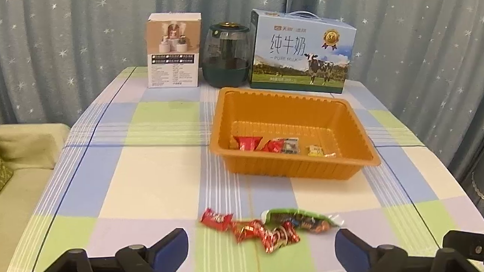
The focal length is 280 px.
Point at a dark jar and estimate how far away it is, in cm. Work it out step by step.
Pixel: (227, 54)
Edges: (203, 54), (248, 56)
Span in pixels = sqrt((248 - 203)**2 + (56 - 54)**2) = 45 px
Actual span ~ 11.5 cm
Depth = focal length * actual span / span in pixels = 280 * 11.5 / 45 = 71.6 cm
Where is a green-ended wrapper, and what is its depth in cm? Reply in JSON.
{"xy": [303, 219], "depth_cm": 36.6}
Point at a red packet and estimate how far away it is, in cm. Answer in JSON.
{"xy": [215, 219], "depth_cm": 35.8}
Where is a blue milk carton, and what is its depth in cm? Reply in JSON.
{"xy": [301, 52], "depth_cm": 69.7}
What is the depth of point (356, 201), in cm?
44.1
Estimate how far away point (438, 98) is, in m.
1.11
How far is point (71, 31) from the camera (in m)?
0.70
